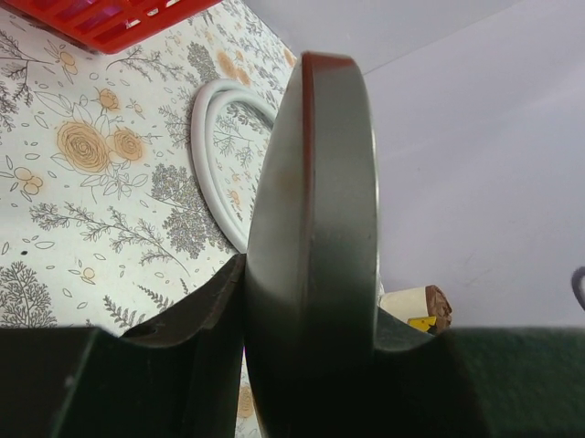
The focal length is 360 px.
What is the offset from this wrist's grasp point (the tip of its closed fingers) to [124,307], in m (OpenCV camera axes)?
(-0.110, 0.042, 0.099)

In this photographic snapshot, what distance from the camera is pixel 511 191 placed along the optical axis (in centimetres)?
78.4

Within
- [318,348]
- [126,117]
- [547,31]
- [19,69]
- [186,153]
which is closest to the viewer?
[318,348]

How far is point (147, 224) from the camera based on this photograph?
0.288 metres

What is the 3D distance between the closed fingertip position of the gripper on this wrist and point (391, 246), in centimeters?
79.4

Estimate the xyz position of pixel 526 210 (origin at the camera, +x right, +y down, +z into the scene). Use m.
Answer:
(0.523, -0.026, 0.767)

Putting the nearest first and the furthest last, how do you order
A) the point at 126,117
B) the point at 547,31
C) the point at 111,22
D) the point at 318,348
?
the point at 318,348
the point at 111,22
the point at 126,117
the point at 547,31

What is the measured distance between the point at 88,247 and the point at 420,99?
870mm

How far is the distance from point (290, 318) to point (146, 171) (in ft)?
0.890

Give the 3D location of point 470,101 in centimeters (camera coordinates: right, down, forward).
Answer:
(43.6, -28.5, 83.7)

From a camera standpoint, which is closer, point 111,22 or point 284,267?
point 284,267

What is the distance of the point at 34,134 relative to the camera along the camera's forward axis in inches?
8.97

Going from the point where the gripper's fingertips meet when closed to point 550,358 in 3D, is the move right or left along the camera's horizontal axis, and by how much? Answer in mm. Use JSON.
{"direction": "right", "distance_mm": 26}

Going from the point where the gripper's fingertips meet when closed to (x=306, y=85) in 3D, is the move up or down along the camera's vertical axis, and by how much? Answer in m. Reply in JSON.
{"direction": "up", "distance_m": 0.049}

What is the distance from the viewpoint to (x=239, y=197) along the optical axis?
42.1 centimetres

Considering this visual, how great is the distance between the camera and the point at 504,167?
0.793 meters

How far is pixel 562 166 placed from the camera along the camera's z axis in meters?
0.742

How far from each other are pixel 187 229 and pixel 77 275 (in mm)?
114

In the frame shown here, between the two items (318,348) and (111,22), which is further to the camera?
(111,22)

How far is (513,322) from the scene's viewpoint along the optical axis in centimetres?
77.0

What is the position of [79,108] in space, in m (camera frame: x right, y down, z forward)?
(-0.152, -0.085, 0.263)

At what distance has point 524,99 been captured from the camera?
78.4cm

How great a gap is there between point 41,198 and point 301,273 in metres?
0.220

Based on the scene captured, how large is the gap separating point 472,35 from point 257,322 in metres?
1.000

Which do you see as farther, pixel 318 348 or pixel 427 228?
pixel 427 228

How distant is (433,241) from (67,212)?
797mm

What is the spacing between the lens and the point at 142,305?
262 mm
